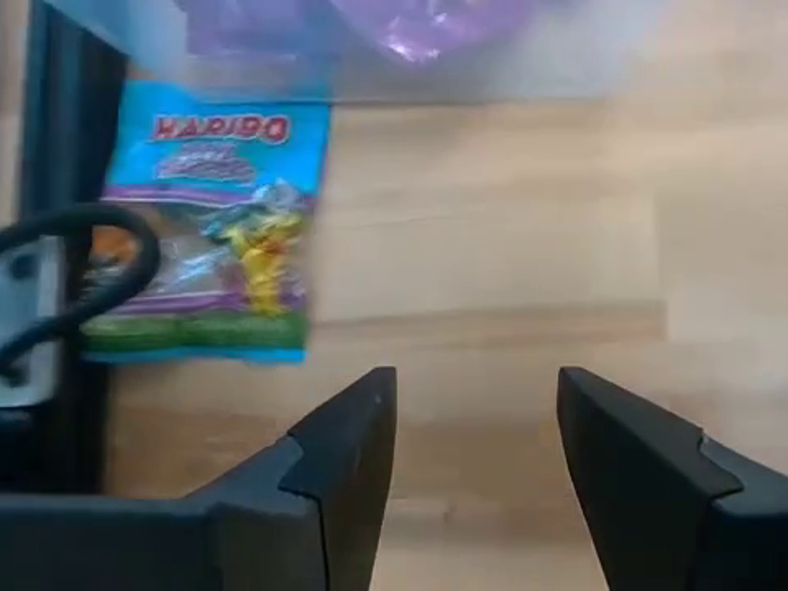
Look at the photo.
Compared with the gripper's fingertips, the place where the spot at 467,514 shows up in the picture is lower.
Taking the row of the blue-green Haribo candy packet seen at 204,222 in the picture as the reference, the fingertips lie below it.
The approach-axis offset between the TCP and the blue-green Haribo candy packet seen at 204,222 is 2.9 in.
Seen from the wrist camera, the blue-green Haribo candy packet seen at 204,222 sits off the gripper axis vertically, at 0.8 in up.
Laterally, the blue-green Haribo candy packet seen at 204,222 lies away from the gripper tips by 3.4 in to the left.
